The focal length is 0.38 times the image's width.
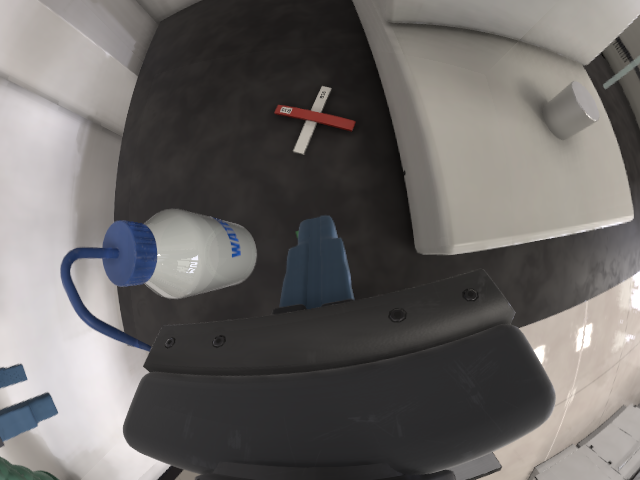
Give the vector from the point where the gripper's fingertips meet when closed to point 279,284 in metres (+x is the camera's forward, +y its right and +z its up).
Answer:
(0.116, -0.045, -0.055)

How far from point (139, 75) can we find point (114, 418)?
837 millimetres

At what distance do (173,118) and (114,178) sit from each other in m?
0.42

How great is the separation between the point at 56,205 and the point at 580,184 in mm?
884

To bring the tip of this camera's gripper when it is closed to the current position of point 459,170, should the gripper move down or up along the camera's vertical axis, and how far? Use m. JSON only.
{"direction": "up", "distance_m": 0.045}

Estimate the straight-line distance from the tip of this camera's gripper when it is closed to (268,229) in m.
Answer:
0.13

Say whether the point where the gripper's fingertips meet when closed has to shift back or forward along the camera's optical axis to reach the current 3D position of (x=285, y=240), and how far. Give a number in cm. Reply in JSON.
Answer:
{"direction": "forward", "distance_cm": 11.8}

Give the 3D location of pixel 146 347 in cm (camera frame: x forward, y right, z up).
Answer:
(9.8, -9.2, -5.7)

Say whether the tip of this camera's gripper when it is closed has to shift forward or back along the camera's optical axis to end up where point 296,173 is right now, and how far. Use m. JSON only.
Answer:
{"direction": "forward", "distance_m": 0.120}

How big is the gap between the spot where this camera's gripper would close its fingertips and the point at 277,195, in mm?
138

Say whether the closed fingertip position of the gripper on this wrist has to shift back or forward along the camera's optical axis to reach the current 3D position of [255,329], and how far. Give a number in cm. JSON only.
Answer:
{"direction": "back", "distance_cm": 8.8}

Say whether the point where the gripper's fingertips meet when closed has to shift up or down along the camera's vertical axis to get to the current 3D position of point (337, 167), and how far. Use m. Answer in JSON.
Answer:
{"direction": "up", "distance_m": 0.076}

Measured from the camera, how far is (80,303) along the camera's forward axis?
0.07m

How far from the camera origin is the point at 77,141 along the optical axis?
369 millimetres

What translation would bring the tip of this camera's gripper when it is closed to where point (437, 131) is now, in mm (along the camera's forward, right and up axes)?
(4, 89, 76)

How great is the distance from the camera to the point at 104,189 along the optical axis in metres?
0.48

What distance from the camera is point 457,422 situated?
0.03 metres

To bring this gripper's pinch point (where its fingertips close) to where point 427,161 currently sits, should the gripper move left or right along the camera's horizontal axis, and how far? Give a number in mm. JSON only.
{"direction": "right", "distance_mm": 81}

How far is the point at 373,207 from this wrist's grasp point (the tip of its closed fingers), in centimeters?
12.5

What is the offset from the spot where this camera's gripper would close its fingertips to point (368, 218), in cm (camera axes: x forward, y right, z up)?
(10.7, 5.3, 1.8)
